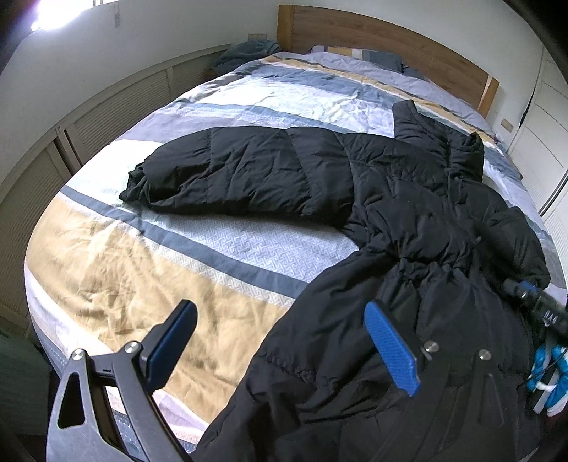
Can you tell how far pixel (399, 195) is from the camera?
293mm

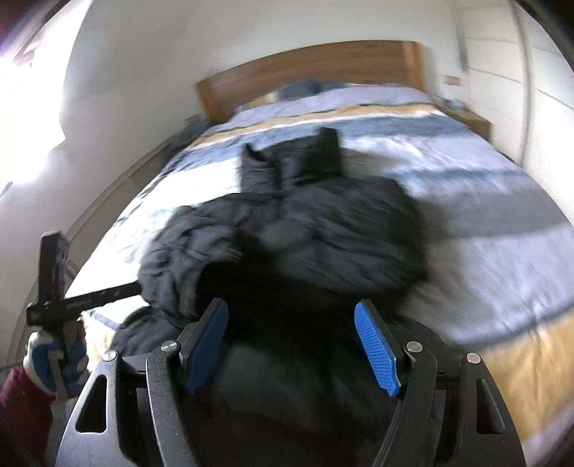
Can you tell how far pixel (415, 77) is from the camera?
1168mm

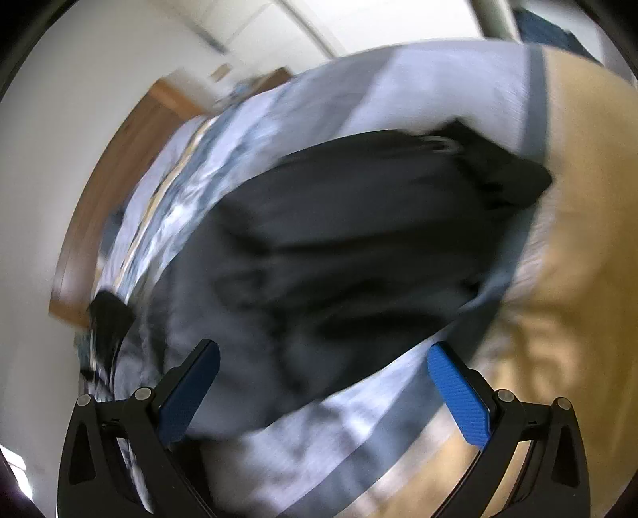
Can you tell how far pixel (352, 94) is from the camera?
258mm

